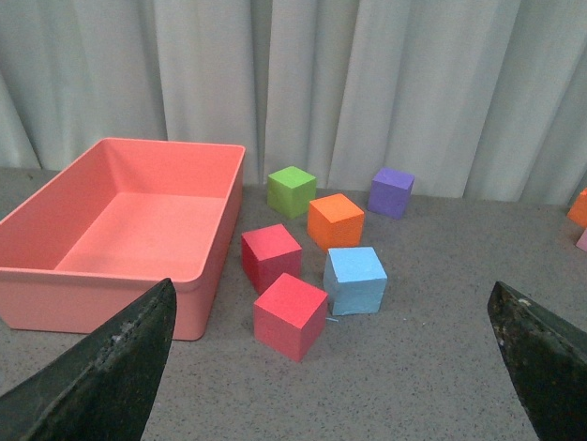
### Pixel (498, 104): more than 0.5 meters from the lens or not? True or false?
True.

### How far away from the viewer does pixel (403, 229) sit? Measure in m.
Depth: 0.631 meters.

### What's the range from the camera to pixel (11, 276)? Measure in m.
It's roughly 0.360 meters from the lens.

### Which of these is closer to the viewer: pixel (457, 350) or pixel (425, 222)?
pixel (457, 350)

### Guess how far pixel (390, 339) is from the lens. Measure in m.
Estimated at 0.437 meters.

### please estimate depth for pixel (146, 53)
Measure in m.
I'd estimate 0.643 meters.

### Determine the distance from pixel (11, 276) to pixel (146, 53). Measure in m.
0.443 meters

